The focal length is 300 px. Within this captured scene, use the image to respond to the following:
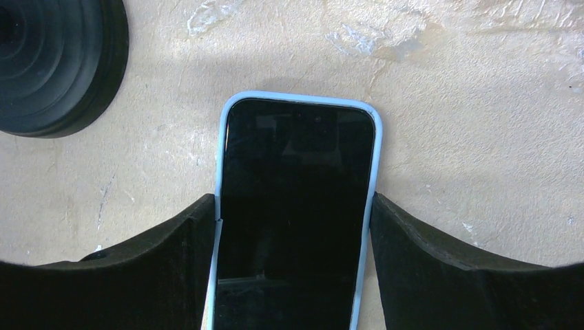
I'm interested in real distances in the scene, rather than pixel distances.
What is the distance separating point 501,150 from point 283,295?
0.127m

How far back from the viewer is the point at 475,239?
0.485 feet

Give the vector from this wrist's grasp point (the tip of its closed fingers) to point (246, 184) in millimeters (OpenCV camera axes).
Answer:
(-22, -8, -9)

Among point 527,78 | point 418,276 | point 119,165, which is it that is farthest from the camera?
point 119,165

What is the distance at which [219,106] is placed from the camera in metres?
0.160

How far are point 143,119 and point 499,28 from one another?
186mm

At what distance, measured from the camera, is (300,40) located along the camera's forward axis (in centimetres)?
15.1

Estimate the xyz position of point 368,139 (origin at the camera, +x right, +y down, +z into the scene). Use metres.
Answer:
(0.033, -0.014, 0.138)

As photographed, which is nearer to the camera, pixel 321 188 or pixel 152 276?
pixel 152 276

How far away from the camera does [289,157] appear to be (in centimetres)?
13.9

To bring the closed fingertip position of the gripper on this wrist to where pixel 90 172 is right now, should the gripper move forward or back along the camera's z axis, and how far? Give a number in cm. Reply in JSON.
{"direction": "forward", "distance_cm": 2.6}

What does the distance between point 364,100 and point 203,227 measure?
9.6 cm

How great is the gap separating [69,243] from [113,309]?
159mm

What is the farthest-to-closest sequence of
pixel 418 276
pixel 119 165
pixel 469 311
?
pixel 119 165 > pixel 418 276 > pixel 469 311

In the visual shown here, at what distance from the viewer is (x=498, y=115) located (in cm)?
14.1

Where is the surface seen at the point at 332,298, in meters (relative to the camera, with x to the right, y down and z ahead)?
(0.017, 0.063, 0.146)

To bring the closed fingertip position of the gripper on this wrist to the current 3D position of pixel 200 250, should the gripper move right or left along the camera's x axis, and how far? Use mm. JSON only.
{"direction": "left", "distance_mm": 35}

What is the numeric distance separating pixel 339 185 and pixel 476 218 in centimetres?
7.1

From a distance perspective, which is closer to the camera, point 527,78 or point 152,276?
point 152,276

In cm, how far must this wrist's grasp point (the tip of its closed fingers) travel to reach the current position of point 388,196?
4.8

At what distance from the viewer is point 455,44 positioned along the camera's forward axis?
5.53 inches

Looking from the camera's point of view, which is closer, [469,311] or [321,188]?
[469,311]

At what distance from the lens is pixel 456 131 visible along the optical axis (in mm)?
144

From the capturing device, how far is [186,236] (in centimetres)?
10.1

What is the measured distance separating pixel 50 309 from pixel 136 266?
20 mm

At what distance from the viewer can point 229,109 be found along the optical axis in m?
0.137

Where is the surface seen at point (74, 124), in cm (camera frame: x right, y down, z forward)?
(-12.5, -2.5, 16.6)
